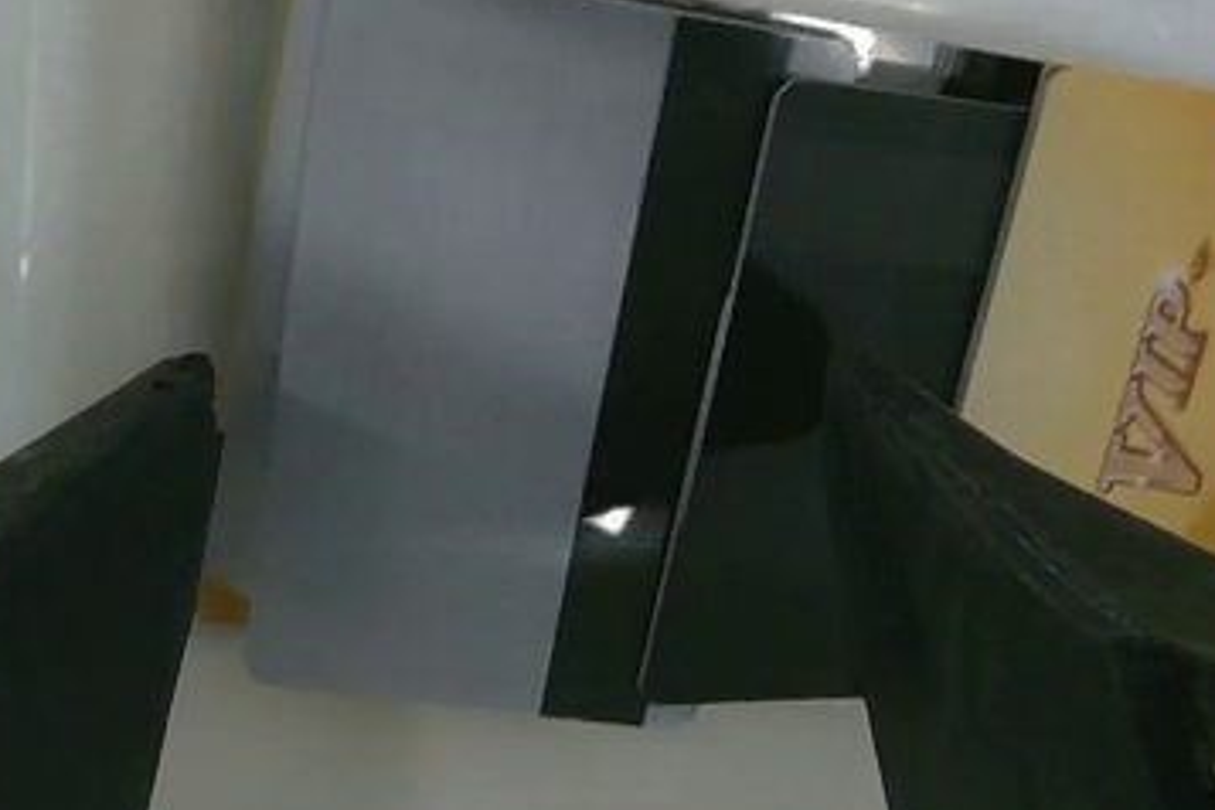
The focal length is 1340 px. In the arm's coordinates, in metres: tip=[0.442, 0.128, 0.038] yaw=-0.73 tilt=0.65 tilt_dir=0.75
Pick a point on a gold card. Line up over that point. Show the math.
Gold card: pixel (1192, 239)
Going straight down, the gripper lands at: (512, 388)
Gap right in the image ≈ 0.081 m
Gap up in the image ≈ 0.012 m
Image right, in the arm's axes = (cos(yaw), sin(yaw)) = (cos(-0.73), sin(-0.73)) = (0.745, -0.667)
Image up, in the arm's axes = (-sin(yaw), cos(yaw)) = (0.667, 0.745)
Move = gap right * image right + gap up * image up = 0.081 * (0.745, -0.667) + 0.012 * (0.667, 0.745) = (0.068, -0.045) m
Target = tip + move = (0.442, 0.128) + (0.068, -0.045) = (0.510, 0.083) m
Distance to move = sqrt(0.068^2 + (-0.045)^2) = 0.082 m
Lined up to begin with (within 0.02 m)? 0.082 >= 0.02, so no
